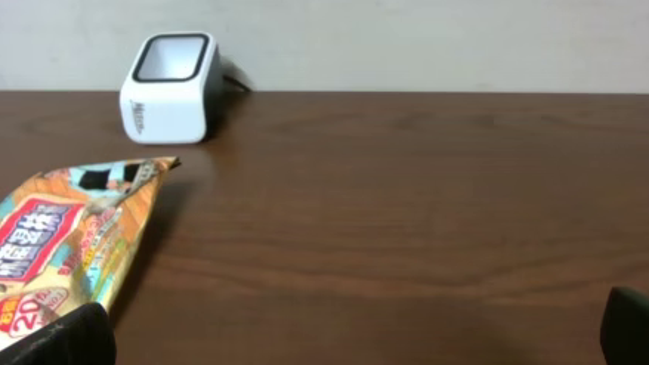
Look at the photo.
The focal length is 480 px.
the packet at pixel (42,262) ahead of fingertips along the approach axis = 17.5 cm
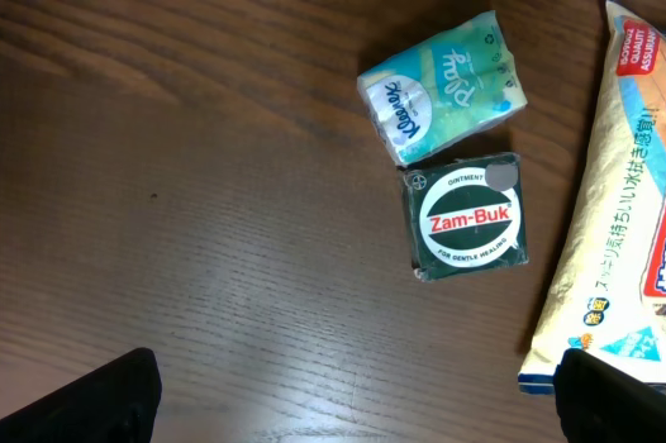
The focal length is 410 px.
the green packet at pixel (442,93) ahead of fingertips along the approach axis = 14.2 cm
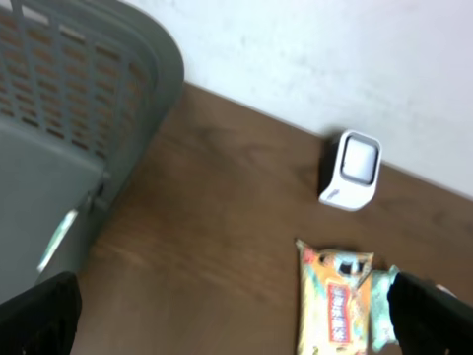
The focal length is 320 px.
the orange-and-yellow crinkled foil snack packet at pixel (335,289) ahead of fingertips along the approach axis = 29.4 cm
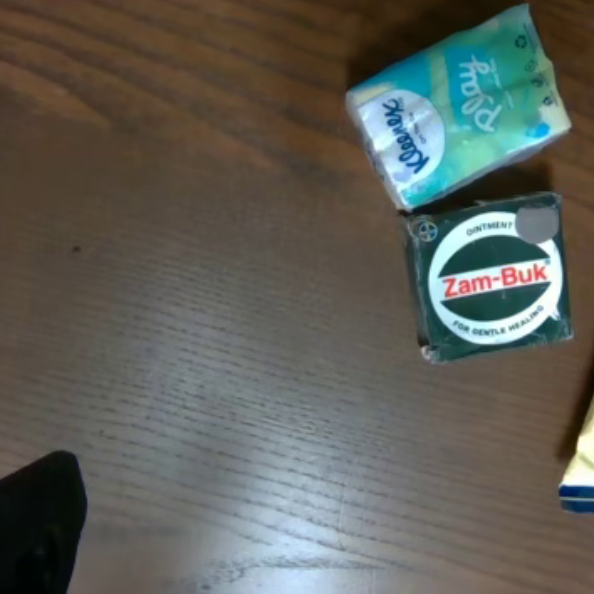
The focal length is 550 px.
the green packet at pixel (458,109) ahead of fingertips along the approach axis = 14.2 cm
